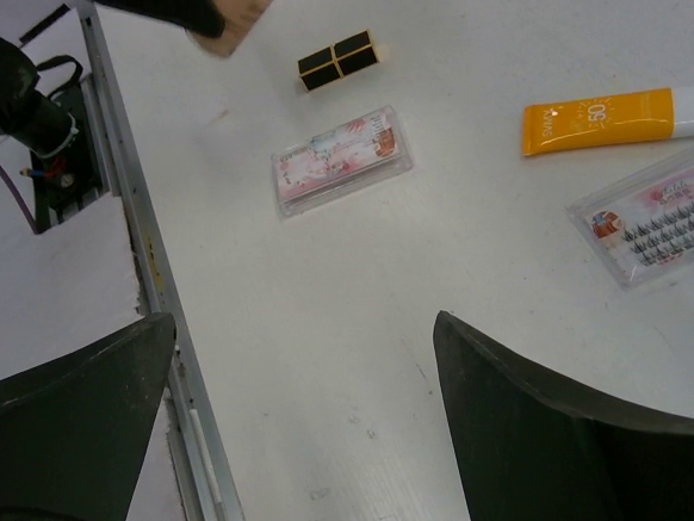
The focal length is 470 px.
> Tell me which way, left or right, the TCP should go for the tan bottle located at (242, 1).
left
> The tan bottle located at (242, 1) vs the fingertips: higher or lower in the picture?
higher
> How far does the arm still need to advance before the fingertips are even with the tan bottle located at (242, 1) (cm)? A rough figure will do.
about 20 cm
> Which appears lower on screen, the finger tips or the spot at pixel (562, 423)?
the spot at pixel (562, 423)
